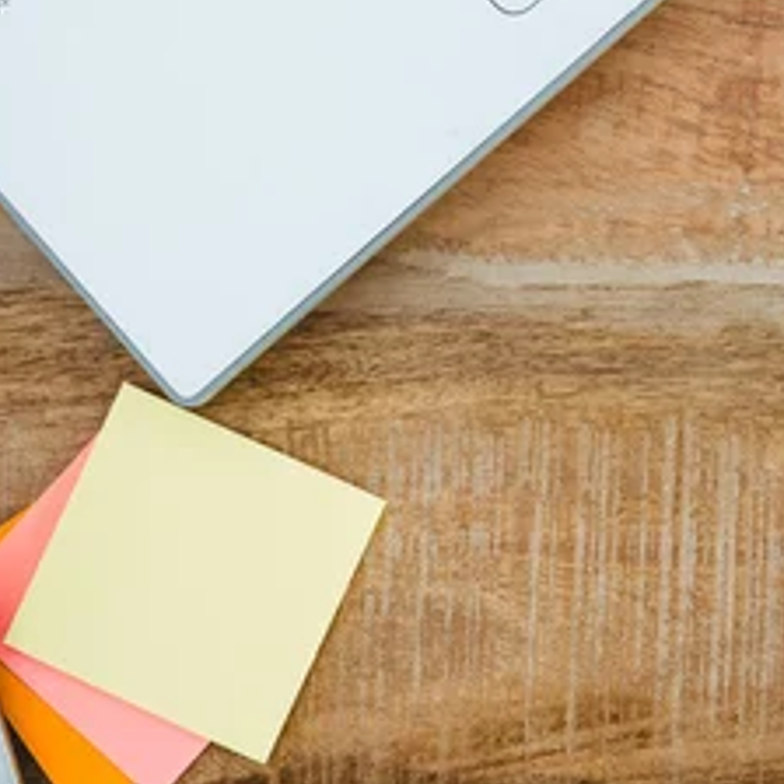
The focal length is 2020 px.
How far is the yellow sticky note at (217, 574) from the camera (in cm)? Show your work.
Edge pixels: (61, 512), (328, 635)
Actual size ≈ 9.9 cm
Size in pixels = sqrt((328 - 61)^2 + (635 - 512)^2) = 294 px
Depth = focal length * actual size / size in pixels = 2020 * 9.9 / 294 = 68.0 cm
